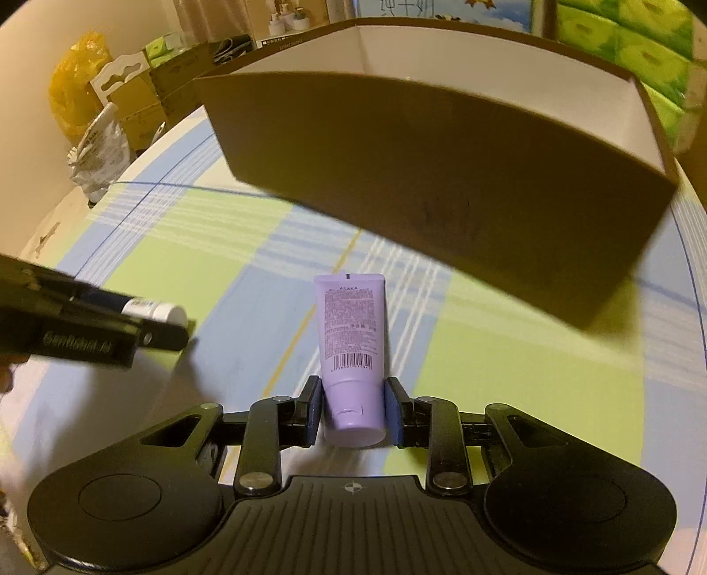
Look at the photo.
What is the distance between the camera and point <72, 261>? Looks like 29.1 centimetres.
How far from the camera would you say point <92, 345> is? It's roughly 10.8 centimetres from the lens.
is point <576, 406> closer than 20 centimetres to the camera yep
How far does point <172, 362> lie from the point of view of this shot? Close to 19.7 centimetres.
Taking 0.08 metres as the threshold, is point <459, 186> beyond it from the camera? yep
